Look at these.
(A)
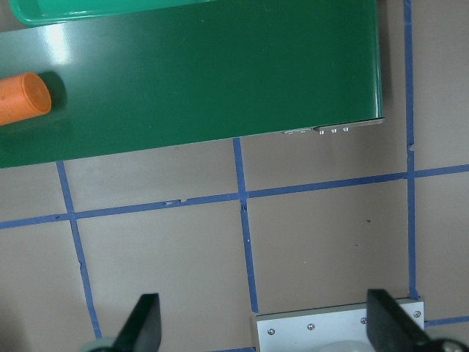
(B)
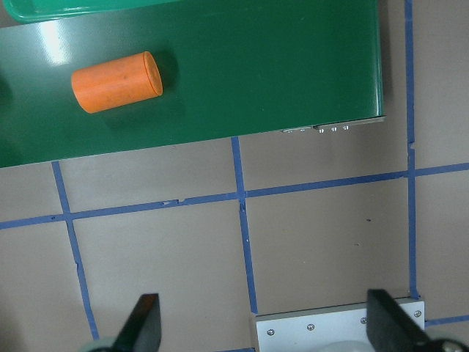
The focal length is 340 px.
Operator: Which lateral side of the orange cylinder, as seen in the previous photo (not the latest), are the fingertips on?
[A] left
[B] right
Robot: B
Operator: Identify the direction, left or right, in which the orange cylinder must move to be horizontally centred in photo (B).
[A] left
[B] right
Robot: B
